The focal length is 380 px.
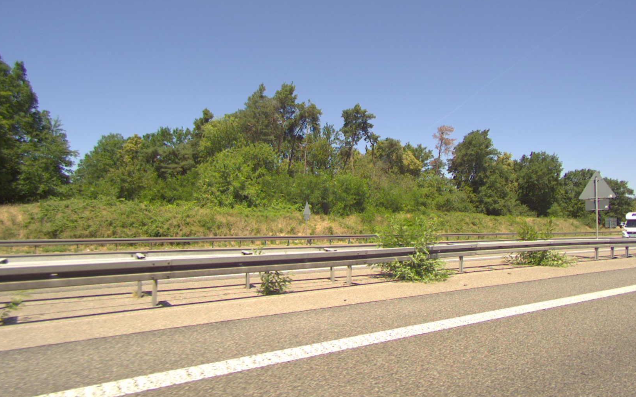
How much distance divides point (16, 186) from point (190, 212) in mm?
18292

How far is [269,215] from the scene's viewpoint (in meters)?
33.6

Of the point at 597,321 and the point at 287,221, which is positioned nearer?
the point at 597,321

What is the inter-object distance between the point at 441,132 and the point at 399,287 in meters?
78.4

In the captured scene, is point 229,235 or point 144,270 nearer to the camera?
point 144,270

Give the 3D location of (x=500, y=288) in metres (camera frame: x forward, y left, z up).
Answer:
(7.54, -3.56, -1.70)

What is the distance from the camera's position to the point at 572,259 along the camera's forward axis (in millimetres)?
12679

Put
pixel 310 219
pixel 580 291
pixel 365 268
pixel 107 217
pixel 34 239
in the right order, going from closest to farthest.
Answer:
1. pixel 580 291
2. pixel 365 268
3. pixel 34 239
4. pixel 107 217
5. pixel 310 219

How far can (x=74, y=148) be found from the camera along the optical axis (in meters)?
37.8

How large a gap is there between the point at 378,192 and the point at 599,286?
41.5 meters

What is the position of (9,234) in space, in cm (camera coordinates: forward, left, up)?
(2232, 1819, -202)

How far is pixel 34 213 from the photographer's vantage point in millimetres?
24119

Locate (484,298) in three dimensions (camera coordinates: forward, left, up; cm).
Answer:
(664, -286, -166)

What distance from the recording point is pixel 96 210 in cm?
2632

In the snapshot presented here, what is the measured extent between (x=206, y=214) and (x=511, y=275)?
24390 mm

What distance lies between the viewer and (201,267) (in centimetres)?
611

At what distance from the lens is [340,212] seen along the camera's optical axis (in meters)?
39.7

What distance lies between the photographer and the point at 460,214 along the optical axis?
51.8m

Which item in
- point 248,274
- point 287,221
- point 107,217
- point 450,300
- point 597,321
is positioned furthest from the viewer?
point 287,221

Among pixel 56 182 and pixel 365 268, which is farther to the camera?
pixel 56 182

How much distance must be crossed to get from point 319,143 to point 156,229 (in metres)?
46.0

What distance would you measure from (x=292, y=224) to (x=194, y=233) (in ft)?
32.3

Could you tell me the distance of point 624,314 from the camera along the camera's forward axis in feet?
19.3
